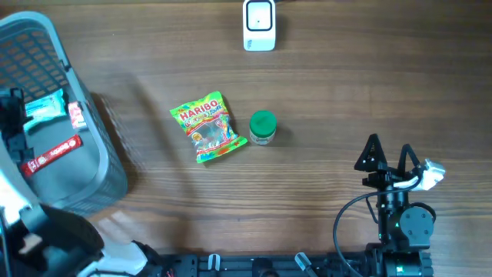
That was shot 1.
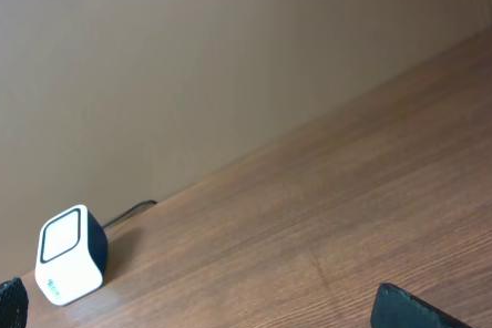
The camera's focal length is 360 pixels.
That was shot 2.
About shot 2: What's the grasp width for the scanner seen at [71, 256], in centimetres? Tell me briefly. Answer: roughly 11.3 centimeters
